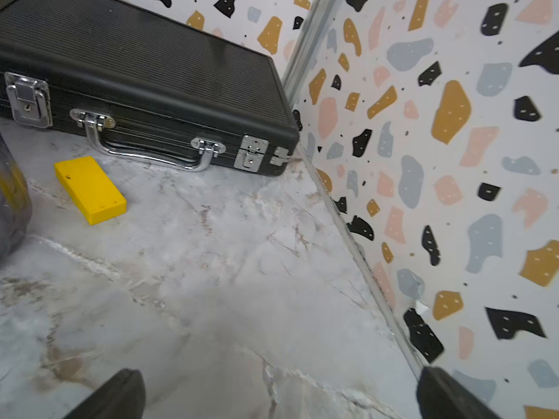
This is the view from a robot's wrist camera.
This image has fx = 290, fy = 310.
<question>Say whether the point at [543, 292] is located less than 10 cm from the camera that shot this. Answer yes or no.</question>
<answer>No</answer>
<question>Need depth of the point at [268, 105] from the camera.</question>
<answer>34.2 cm</answer>
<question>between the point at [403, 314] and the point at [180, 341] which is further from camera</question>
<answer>The point at [403, 314]</answer>
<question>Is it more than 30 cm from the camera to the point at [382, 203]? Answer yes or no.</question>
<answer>Yes</answer>
